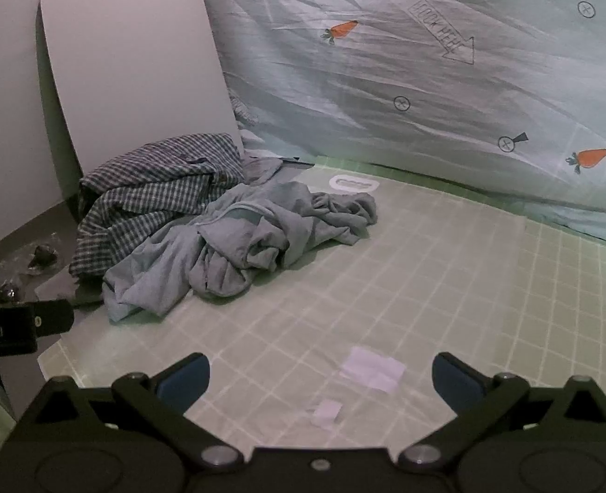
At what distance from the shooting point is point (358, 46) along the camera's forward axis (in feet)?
1.707

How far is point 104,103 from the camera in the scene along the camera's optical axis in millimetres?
538

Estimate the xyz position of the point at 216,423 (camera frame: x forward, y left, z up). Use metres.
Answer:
(0.267, 0.078, -0.151)

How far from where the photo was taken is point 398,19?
0.464 m

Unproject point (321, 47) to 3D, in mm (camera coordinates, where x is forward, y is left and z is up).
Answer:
(557, -28, 363)

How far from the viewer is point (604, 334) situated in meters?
0.273

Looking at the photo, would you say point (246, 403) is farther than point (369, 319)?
No

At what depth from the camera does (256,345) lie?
1.117ft

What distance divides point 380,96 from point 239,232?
33.5cm

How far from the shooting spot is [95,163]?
0.550m

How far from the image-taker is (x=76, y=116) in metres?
0.504

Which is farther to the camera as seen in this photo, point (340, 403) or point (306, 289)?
point (306, 289)

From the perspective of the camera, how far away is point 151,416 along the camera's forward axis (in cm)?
6.4

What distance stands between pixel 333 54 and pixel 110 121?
1.403 feet

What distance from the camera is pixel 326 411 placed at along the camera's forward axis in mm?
271

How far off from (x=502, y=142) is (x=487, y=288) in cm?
24.3

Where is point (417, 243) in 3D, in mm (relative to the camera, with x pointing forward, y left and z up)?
(461, -157, 6)

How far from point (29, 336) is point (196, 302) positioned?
29.9 centimetres

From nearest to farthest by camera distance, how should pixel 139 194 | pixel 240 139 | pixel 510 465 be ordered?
pixel 510 465
pixel 139 194
pixel 240 139

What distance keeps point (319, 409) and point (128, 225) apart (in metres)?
0.351

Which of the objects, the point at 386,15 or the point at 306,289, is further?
the point at 386,15

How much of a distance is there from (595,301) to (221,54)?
2.744ft

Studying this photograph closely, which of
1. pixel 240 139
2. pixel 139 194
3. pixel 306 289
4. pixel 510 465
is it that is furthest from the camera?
pixel 240 139
